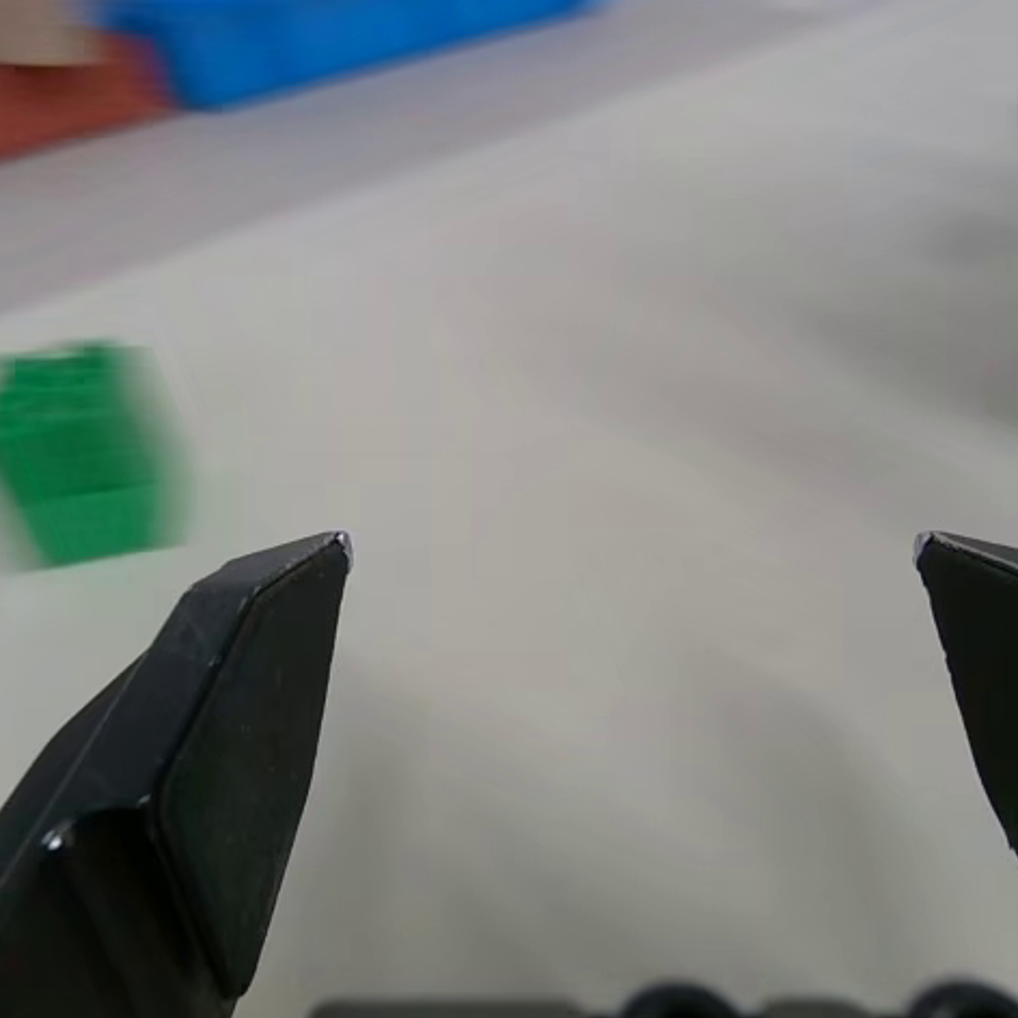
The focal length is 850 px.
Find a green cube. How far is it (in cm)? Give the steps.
Pixel: (74, 454)
Opposite edges: (47, 350), (88, 560)
Span in the image = sqrt((88 - 47)^2 + (560 - 350)^2) = 214 px
Actual span ≈ 4.8 cm
Distance from the camera = focal length * actual span / span in the image = 850 * 4.8 / 214 = 19.1 cm
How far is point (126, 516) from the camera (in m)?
0.190
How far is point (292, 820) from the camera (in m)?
0.081
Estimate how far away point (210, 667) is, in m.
0.066
